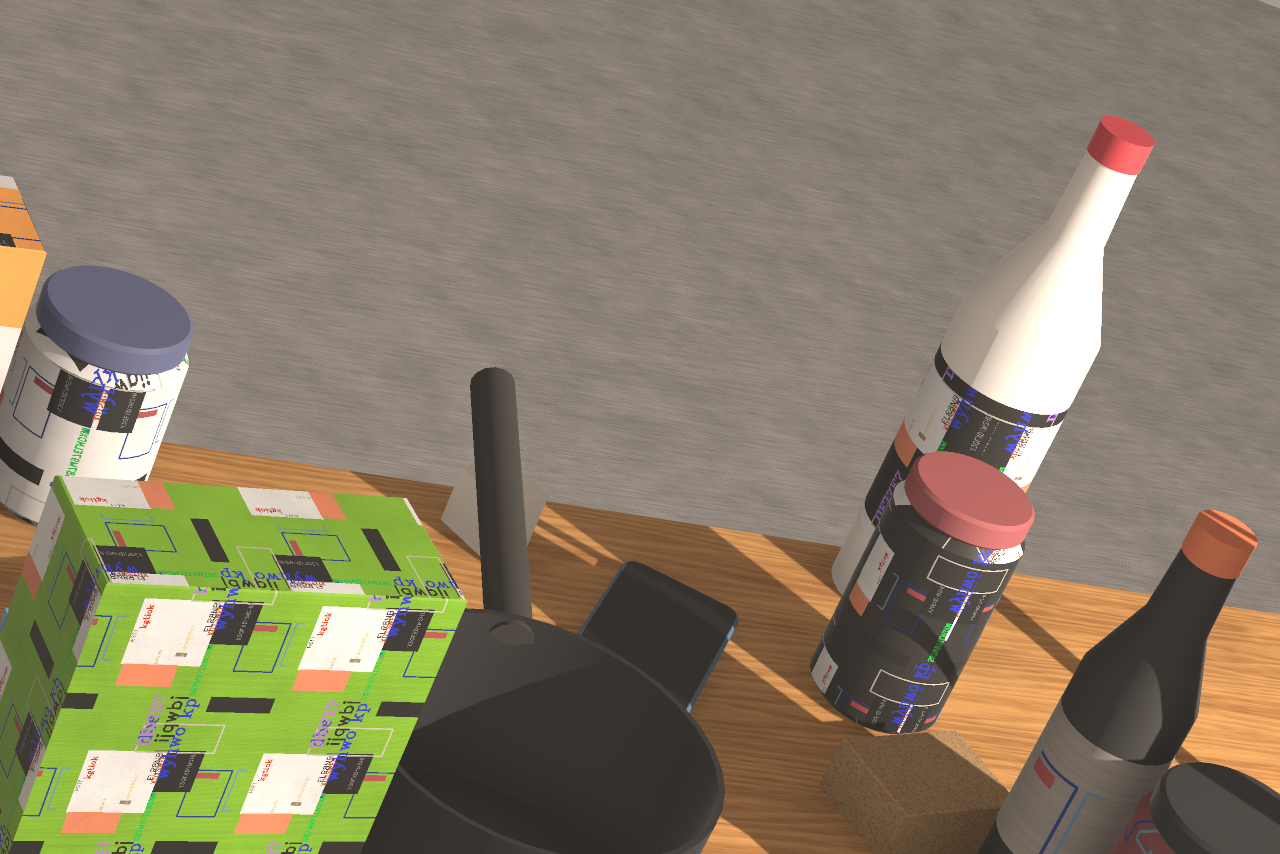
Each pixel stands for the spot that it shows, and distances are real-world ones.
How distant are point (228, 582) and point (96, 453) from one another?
37.3 cm

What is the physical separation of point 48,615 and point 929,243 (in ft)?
8.784

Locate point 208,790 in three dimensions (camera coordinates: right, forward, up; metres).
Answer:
(-0.164, 1.268, -0.138)

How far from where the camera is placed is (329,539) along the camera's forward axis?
1.263 metres

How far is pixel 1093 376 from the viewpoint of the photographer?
3696 mm

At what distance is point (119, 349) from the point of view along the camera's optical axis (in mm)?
1545

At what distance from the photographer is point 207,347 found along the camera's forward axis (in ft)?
9.960

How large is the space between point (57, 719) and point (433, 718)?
0.329 metres

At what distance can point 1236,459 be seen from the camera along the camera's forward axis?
143.83 inches

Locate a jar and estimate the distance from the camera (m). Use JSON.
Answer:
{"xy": [922, 593], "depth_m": 1.674}

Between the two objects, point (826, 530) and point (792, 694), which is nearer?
point (792, 694)

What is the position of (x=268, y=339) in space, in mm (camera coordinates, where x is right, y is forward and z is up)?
(-343, 3089, 81)

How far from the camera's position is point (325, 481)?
1.725m

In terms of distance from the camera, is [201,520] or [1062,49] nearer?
[201,520]

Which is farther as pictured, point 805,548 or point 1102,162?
point 805,548

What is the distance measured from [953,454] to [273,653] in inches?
21.93

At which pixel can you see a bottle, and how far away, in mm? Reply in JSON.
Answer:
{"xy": [1016, 340], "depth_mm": 1727}

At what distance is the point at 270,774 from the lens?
50.24 inches

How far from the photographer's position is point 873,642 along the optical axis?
169.5cm
